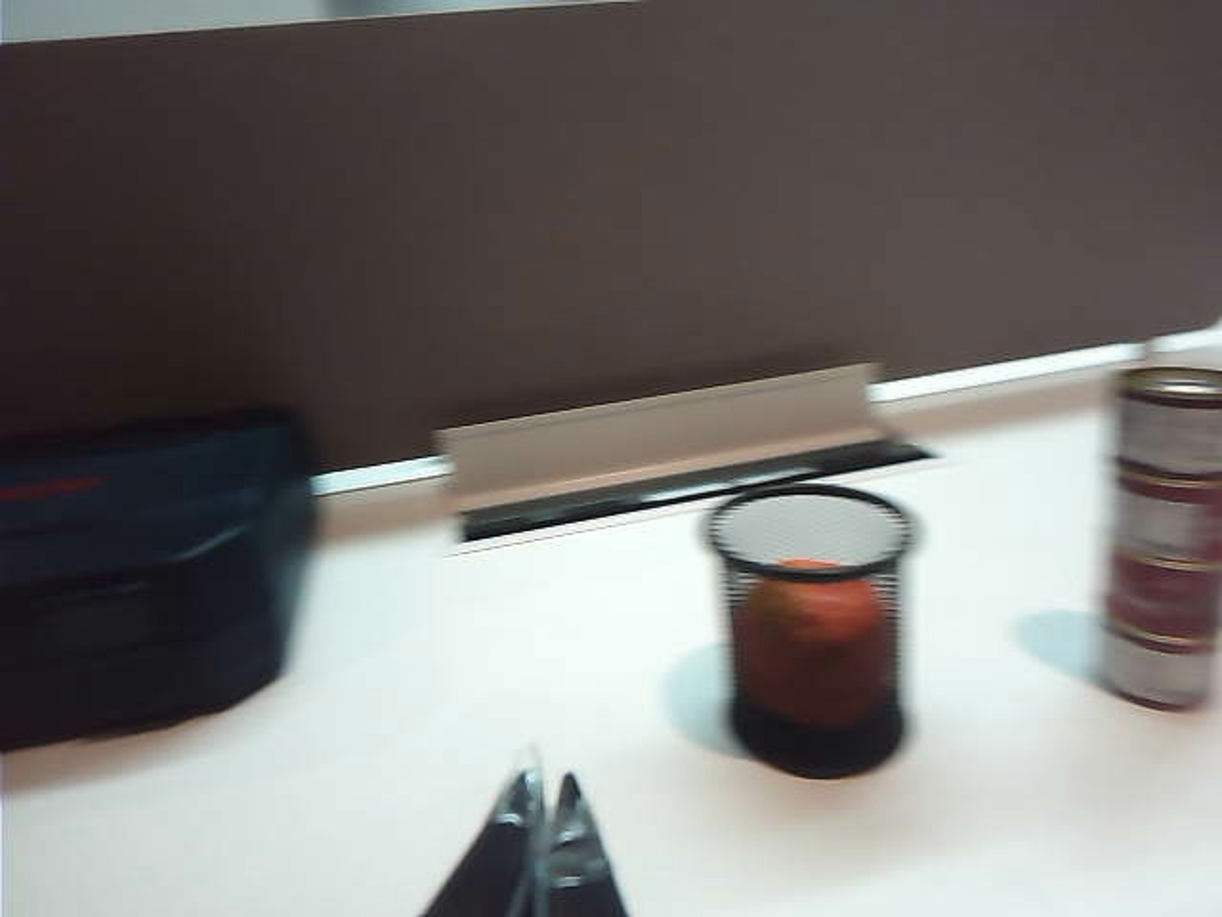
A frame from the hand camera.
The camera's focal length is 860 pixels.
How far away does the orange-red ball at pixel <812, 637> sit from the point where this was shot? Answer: 350 mm
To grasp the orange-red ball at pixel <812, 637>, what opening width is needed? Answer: 61 mm
